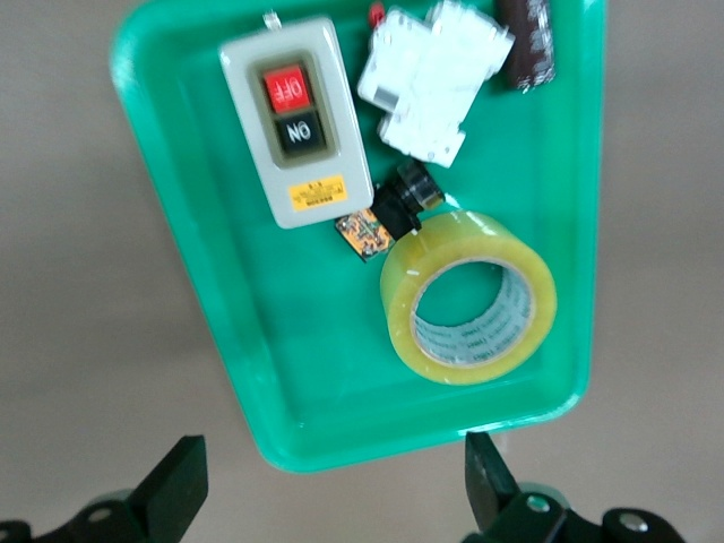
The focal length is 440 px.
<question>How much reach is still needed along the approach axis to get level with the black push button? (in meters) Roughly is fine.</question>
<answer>about 0.07 m</answer>
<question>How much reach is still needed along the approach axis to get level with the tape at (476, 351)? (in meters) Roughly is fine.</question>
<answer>about 0.15 m</answer>
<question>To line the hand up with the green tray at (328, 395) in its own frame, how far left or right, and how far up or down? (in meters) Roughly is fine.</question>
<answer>0.02 m to the left, then 0.05 m down</answer>
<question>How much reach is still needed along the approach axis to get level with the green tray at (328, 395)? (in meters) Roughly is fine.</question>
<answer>about 0.19 m</answer>
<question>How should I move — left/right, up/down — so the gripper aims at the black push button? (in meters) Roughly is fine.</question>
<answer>0.02 m to the left, then 0.13 m up</answer>
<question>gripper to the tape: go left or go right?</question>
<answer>right</answer>
